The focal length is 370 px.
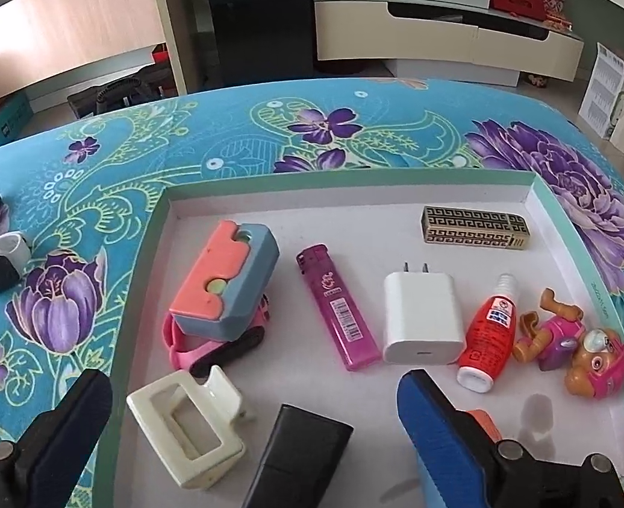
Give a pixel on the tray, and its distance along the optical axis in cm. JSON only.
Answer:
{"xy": [132, 374], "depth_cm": 17.3}

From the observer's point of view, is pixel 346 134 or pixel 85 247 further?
pixel 346 134

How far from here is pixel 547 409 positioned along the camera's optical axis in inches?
6.57

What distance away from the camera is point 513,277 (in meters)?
0.21

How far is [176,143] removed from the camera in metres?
0.32

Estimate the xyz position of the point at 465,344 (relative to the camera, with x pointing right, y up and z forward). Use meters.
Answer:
(0.078, -0.044, 0.171)

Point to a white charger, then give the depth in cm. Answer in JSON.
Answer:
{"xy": [418, 317], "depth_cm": 17.8}

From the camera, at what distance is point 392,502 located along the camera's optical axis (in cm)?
14.3

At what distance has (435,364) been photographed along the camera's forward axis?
186 mm

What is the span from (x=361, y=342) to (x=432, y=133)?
0.752ft

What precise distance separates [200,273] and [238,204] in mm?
89

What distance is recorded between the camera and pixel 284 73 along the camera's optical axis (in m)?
1.19

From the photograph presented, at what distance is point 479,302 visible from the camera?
0.700 feet

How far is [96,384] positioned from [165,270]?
14.8 centimetres

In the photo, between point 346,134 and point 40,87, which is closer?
point 346,134

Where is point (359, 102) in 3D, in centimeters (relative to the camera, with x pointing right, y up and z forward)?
(5.2, 15.3, 35.3)

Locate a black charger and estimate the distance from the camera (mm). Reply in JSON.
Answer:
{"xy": [296, 464], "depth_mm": 122}

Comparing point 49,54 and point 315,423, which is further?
point 49,54

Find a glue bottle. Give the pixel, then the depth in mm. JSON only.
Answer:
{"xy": [488, 338], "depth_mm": 176}

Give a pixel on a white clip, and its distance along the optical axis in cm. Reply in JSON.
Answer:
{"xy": [187, 434], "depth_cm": 14.1}

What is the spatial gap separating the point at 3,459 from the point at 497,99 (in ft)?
1.65

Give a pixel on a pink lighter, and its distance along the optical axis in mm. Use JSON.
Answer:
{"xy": [338, 315], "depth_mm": 198}

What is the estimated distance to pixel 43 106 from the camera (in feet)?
4.37
